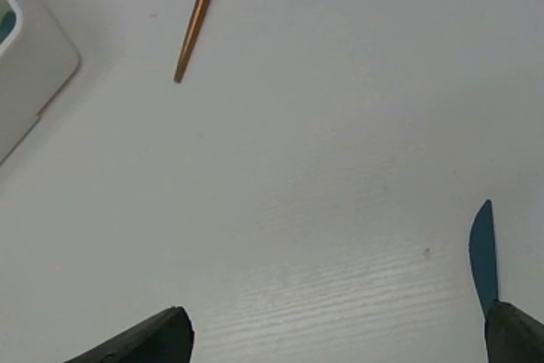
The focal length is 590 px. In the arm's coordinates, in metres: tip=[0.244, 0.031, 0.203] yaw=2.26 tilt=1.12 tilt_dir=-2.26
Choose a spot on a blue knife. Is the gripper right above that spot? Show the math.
Blue knife: pixel (482, 247)
Spot straight below the gripper: (475, 341)
Gap right in the image ≈ 0.006 m
Gap up in the image ≈ 0.051 m
Image right, in the arm's axes = (cos(yaw), sin(yaw)) = (cos(2.26), sin(2.26)) = (-0.636, 0.772)
Image up, in the arm's axes = (-sin(yaw), cos(yaw)) = (-0.772, -0.636)
Move = gap right · image right + gap up · image up = 0.006 · (-0.636, 0.772) + 0.051 · (-0.772, -0.636) = (-0.043, -0.028) m
Goal = tip + move = (0.244, 0.031) + (-0.043, -0.028) = (0.201, 0.003) m
Length of the move = √((-0.043)² + (-0.028)²) = 0.051 m
Lined up (within 0.02 m)? 0.051 ≥ 0.02, so no
